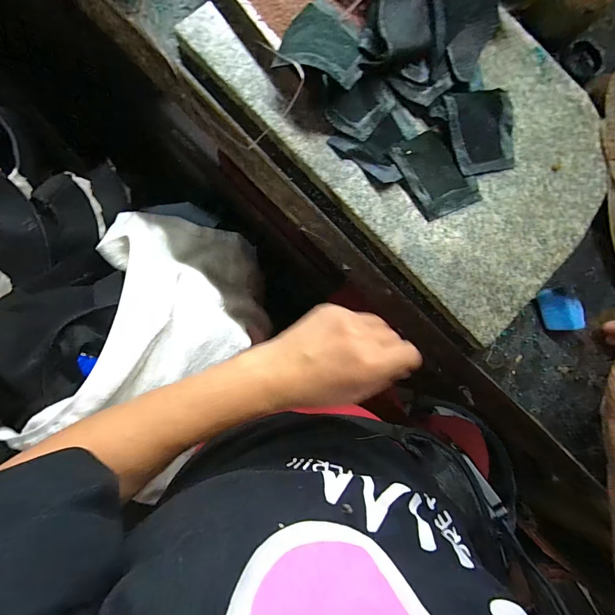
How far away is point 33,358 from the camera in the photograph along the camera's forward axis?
360 millimetres

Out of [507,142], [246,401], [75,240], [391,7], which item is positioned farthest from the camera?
[75,240]

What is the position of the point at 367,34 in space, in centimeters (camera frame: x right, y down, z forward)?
(5.2, -23.8, 31.3)

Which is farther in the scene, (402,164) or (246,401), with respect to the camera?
(402,164)

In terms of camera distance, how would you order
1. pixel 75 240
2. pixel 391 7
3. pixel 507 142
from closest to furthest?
pixel 391 7
pixel 507 142
pixel 75 240

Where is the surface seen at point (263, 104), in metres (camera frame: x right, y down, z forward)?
(-0.040, -0.185, 0.326)

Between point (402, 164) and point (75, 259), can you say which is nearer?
point (402, 164)

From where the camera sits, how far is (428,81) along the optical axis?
1.112 feet

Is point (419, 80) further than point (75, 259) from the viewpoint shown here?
No

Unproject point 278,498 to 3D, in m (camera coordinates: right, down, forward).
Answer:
(-0.018, 0.120, 0.226)

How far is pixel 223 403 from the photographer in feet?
0.89

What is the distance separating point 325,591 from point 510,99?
435 mm

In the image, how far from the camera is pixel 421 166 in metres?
0.33

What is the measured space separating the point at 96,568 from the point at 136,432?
11.2 centimetres

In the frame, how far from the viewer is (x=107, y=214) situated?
1.554 feet

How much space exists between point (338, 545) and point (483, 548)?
21.6 cm

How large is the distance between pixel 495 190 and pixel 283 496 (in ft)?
1.06

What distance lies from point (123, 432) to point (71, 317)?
0.17 metres

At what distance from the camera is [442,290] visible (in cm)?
32.6

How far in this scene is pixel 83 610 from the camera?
14.0 centimetres

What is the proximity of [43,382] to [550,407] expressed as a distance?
1.639ft

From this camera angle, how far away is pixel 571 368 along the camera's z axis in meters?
0.35

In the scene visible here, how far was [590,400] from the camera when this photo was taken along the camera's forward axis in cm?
34.8
